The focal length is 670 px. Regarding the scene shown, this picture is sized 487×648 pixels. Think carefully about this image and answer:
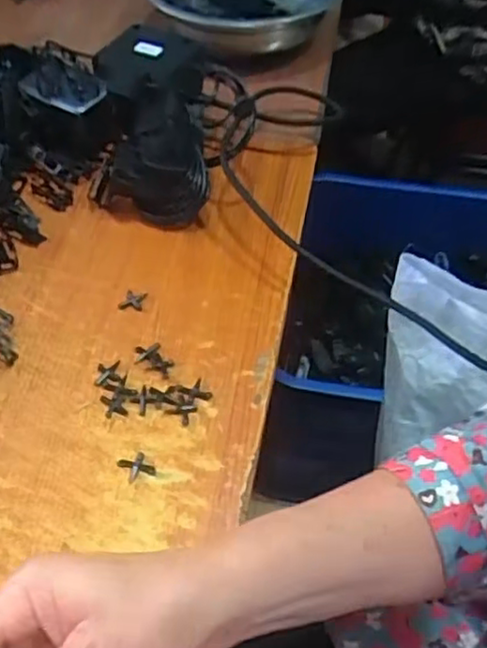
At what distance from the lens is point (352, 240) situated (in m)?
1.08

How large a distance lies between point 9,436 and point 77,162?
0.894 ft

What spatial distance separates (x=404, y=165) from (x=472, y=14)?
0.23 metres

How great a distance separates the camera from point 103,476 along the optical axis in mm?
398

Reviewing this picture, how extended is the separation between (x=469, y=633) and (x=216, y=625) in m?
0.22

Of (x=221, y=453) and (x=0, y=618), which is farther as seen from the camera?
(x=221, y=453)

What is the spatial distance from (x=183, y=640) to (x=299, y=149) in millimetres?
462

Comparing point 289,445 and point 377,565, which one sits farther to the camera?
point 289,445

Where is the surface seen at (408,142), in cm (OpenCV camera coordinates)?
(25.1, -27.7, 108.7)

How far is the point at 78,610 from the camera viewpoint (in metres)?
0.26

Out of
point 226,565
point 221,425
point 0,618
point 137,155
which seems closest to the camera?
point 0,618

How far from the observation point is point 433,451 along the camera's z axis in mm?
361

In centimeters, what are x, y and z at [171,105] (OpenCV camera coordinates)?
(-5.8, -17.0, 53.7)

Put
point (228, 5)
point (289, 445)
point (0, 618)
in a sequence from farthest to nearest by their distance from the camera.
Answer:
point (289, 445) > point (228, 5) > point (0, 618)

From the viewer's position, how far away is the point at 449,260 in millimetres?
1123

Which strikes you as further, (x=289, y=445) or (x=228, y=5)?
(x=289, y=445)

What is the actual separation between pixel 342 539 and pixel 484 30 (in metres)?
0.87

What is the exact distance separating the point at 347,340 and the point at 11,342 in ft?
2.09

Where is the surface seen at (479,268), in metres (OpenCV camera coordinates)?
(0.374, -0.085, 1.124)

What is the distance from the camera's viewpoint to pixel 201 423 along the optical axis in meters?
0.43

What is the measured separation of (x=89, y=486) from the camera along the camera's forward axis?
1.293 feet

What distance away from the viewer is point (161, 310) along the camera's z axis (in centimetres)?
48.8

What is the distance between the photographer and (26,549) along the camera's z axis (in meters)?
0.37
